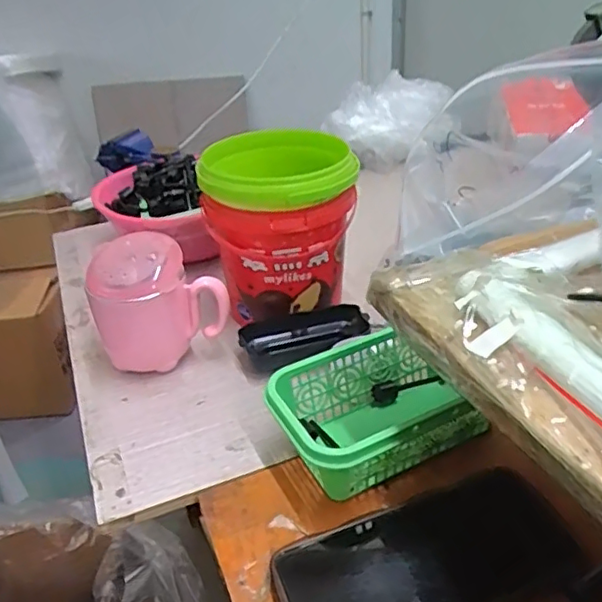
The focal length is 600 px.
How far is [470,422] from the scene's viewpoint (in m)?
0.410

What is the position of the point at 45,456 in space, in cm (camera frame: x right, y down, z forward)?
(-64.0, 39.0, 151.6)

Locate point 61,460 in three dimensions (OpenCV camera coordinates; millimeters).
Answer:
(-604, 402, 1524)

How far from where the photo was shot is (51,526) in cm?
71.1

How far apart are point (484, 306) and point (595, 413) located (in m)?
0.083

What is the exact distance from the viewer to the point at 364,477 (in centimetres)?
38.8

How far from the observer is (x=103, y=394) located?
1.636 ft

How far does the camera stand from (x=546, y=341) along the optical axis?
0.904 feet

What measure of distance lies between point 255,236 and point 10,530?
0.500 m

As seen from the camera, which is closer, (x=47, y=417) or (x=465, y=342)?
(x=465, y=342)

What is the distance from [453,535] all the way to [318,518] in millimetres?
82

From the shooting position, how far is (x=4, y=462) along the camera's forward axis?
117.7cm

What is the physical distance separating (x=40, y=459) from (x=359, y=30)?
1.374m

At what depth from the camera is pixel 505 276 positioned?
1.053 ft

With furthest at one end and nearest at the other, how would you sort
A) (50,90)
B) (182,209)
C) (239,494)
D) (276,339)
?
(50,90)
(182,209)
(276,339)
(239,494)

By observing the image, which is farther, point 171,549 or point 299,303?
point 171,549

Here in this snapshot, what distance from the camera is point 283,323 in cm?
53.6

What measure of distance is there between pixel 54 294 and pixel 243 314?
1.021m

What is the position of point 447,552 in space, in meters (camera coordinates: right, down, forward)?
(0.084, 0.144, 0.346)

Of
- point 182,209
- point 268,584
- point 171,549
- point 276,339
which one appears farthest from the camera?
point 171,549

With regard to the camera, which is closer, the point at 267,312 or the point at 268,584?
the point at 268,584

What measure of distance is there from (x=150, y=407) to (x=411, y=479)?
0.698 feet

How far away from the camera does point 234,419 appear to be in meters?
0.461
